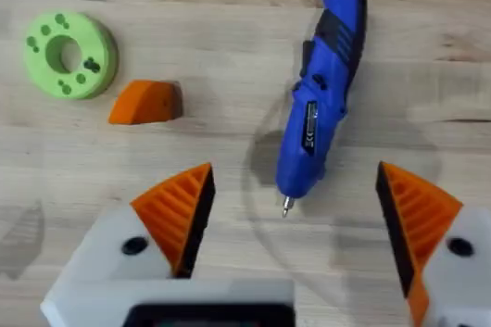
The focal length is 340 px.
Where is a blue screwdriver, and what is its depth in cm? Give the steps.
Location: (333, 52)
Opposite edges: (293, 99), (347, 111)
Span in pixels = √((347 − 293)² + (111 − 99)²) = 55 px
Physical span ≈ 5.2 cm
Distance = focal length × physical span / span in pixels = 340 × 5.2 / 55 = 32.1 cm
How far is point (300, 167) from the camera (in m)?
0.316
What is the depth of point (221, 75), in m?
0.352
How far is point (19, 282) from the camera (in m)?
0.401
